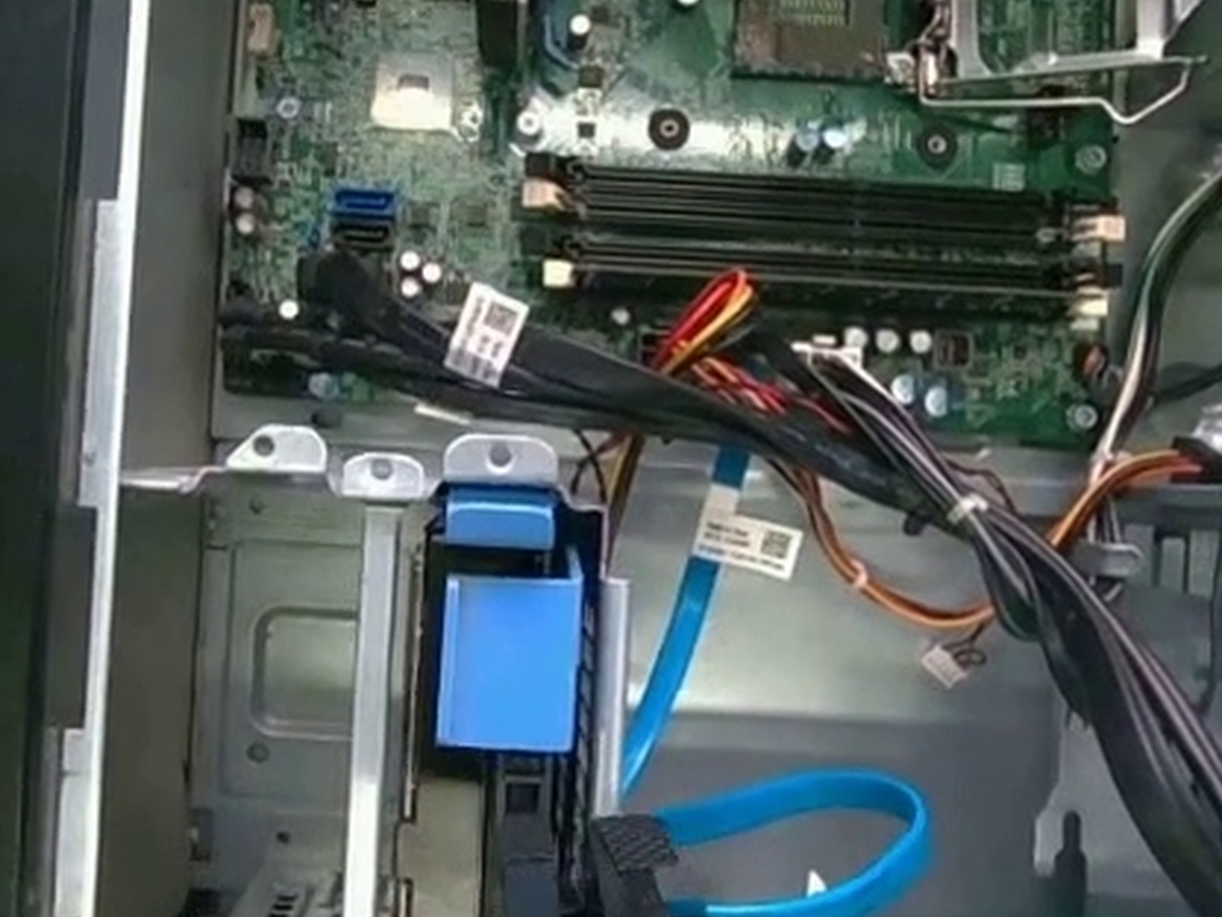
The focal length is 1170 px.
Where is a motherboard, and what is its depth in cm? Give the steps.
Location: (638, 4)
Edges: (243, 18), (1119, 76)
Size in the image = √((1119 − 243)² + (76 − 18)²) = 878 px
Physical size ≈ 23.7 cm
Depth = focal length × physical size / size in the image = 1170 × 23.7 / 878 = 31.6 cm
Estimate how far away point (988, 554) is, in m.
0.25
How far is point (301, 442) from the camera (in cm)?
17.9
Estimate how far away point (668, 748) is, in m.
0.33
